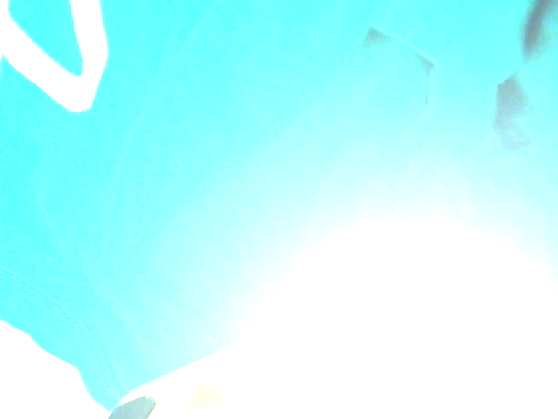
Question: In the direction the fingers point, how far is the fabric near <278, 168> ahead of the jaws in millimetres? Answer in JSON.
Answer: {"estimate_mm": 17}

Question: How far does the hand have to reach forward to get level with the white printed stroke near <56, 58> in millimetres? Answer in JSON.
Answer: {"estimate_mm": 86}

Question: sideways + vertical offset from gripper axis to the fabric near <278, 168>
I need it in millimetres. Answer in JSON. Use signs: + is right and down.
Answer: {"right_mm": 1, "down_mm": -41}

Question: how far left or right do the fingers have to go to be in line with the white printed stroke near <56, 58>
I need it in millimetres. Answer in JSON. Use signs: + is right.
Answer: {"right_mm": -82}

